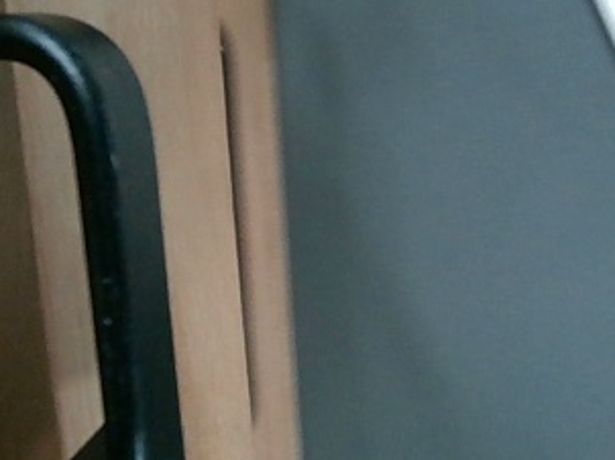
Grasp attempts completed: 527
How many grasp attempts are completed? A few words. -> 527 grasp attempts
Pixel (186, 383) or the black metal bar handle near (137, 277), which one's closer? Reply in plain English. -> Between the black metal bar handle near (137, 277) and pixel (186, 383), the one that comes first in depth is the black metal bar handle near (137, 277).
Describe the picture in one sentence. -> A blurry close-up shows a curved black bar in front of light brown wood with a narrow slot, beside a flat dark grey surface.
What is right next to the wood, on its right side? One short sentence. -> A flat dark grey surface is next to the wood.
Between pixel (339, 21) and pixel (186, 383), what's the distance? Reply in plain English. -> The distance from pixel (339, 21) to pixel (186, 383) is 22.9 cm.
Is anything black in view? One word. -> Yes
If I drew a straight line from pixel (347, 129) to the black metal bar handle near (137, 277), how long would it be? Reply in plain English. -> The distance separating pixel (347, 129) and the black metal bar handle near (137, 277) is roughly 27.9 cm.
